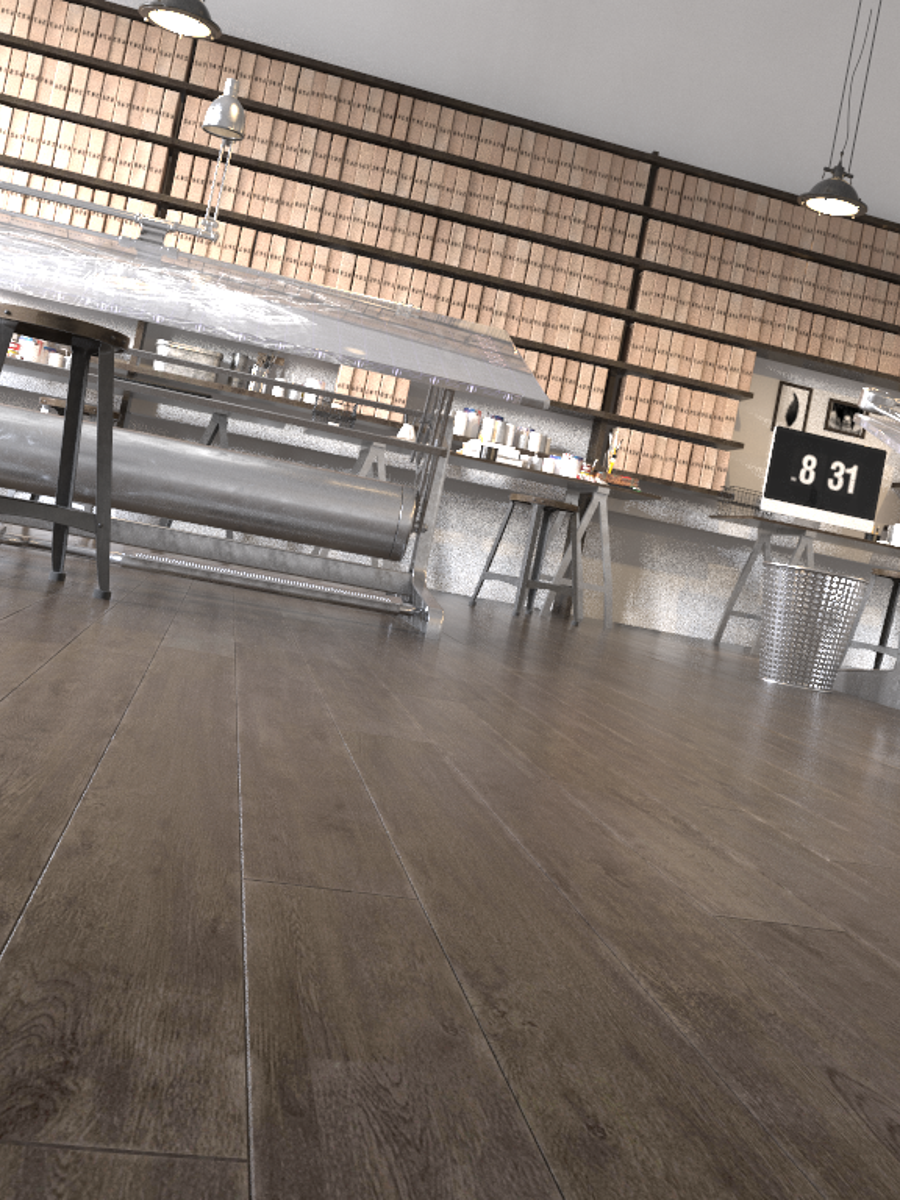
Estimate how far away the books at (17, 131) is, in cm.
646.6
